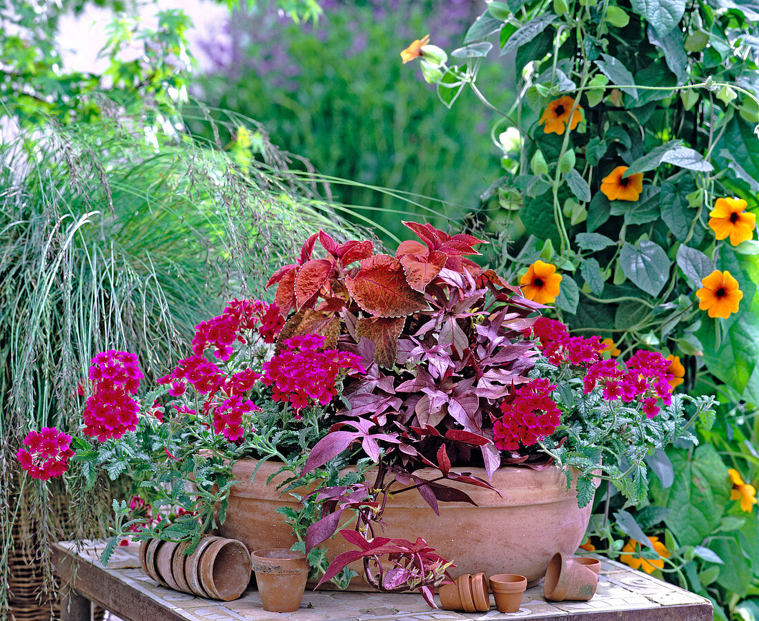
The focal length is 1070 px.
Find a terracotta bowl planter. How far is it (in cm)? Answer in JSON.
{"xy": [410, 517], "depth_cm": 112.1}
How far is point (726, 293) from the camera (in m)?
1.394
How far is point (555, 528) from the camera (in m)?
1.167
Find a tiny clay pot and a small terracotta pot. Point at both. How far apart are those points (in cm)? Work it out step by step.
Tiny clay pot: at (280, 578), depth ~ 106.7 cm
Small terracotta pot: at (225, 569), depth ~ 113.8 cm
Difference across the image ~ 6.6 cm
Depth difference = 113.8 - 106.7 = 7.1 cm
Total distance = sqrt(difference across the image**2 + depth difference**2) = sqrt(6.6**2 + 7.1**2) = 9.7 cm
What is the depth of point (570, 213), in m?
1.502
